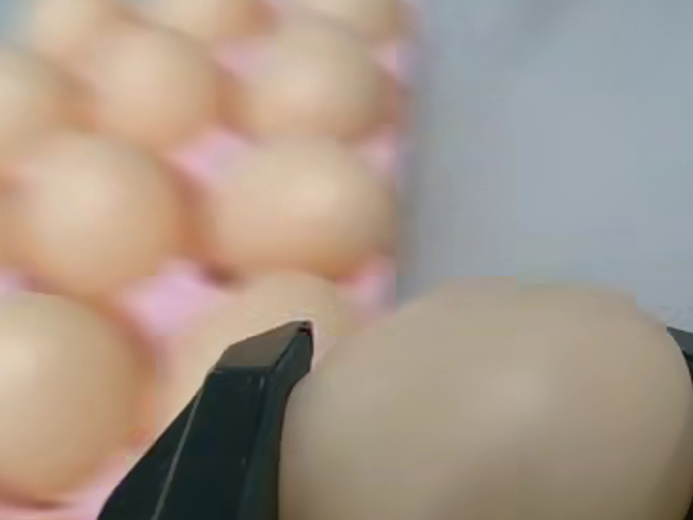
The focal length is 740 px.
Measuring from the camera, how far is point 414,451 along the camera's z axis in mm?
69

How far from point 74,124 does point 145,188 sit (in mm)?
50

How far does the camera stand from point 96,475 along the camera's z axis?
13.9 centimetres

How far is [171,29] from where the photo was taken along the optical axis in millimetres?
211

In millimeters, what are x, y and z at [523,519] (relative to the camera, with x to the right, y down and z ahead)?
(17, 24, 67)

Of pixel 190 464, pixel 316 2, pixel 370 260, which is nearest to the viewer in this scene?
pixel 190 464

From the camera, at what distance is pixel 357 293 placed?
0.155 m

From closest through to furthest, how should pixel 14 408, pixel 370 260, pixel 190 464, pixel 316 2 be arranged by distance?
pixel 190 464, pixel 14 408, pixel 370 260, pixel 316 2

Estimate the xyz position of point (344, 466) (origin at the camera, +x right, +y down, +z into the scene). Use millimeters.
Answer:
(0, 20, 71)

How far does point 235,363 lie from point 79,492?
0.072m

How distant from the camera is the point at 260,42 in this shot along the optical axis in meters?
0.227

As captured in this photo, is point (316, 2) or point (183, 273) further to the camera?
point (316, 2)

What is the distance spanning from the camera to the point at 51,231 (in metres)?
0.167

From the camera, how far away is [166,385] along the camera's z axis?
5.82 inches

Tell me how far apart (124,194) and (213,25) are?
81 mm

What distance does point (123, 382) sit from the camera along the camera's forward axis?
14.8 cm

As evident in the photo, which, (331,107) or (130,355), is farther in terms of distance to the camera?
(331,107)

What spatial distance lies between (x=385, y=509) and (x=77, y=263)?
0.118 meters

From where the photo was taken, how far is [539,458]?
6.7cm

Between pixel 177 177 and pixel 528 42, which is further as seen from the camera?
pixel 528 42

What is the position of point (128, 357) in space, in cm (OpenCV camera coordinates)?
(-4.4, 2.0, 15.1)

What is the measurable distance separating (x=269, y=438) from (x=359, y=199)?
3.46 inches
